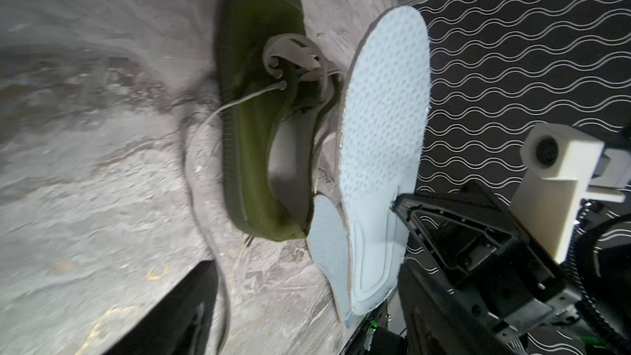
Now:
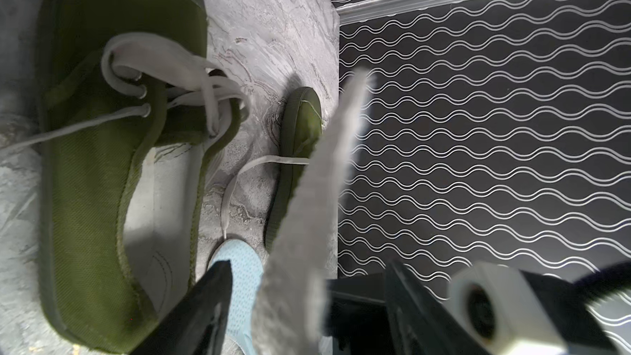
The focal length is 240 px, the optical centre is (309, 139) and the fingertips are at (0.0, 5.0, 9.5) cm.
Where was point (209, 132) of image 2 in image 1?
[320, 99]
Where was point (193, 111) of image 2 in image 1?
[308, 85]
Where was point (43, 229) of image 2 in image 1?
[225, 163]
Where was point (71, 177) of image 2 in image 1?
[245, 128]
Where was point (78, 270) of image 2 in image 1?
[251, 185]
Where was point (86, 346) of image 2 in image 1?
[254, 235]
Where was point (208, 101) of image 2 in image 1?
[322, 76]
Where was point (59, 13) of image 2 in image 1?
[234, 28]
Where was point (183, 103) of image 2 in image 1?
[303, 79]
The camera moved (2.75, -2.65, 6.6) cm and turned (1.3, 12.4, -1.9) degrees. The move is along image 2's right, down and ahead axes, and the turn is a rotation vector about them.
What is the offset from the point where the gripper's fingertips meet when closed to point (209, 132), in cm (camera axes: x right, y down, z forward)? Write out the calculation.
Match in image 1: (320, 99)
Lens distortion: small
Without the rotation = (320, 99) rotated by (-1.3, -12.4, 1.9) degrees = (269, 104)
Parallax in x = 269 - 209 = 60 px
Pixels from centre = 269 - 309 = -40 px
Depth = (focal length · move right - pixels from centre · move ahead) / parallax = (240 · 2.75 - (-40) · 6.6) / 60 = (660 - (-264)) / 60 = 924 / 60 = 15.4 cm
Right of the camera = (x - centre x) · depth / focal length = (209 - 309) · 15.4 / 240 = -6.4 cm
Down from the camera = (y - centre y) · depth / focal length = (132 - 139) · 15.4 / 240 = -0.4 cm
From the fingertips = (right, down, depth) - fingertips = (-6.4, -0.4, 15.4) - (0.0, 5.0, 9.5) = (-6.4, -5.4, 5.9) cm
If I closed now, would that point be between the fingertips? no
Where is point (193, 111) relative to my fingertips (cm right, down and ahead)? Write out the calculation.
Match in image 1: (308, 85)
Lens distortion: small
Without the rotation = (308, 85) rotated by (-1.3, -12.4, 1.9) degrees = (257, 89)
Parallax in x = 257 - 193 = 64 px
Pixels from centre = 257 - 309 = -52 px
Depth = (focal length · move right - pixels from centre · move ahead) / parallax = (240 · 2.75 - (-52) · 6.6) / 64 = (660 - (-343.2)) / 64 = 1003.2 / 64 = 15.7 cm
Right of the camera = (x - centre x) · depth / focal length = (193 - 309) · 15.7 / 240 = -7.6 cm
Down from the camera = (y - centre y) · depth / focal length = (111 - 139) · 15.7 / 240 = -1.8 cm
From the fingertips = (right, down, depth) - fingertips = (-7.6, -1.8, 15.7) - (0.0, 5.0, 9.5) = (-7.6, -6.8, 6.2) cm
If I closed now, would that point be between the fingertips? no
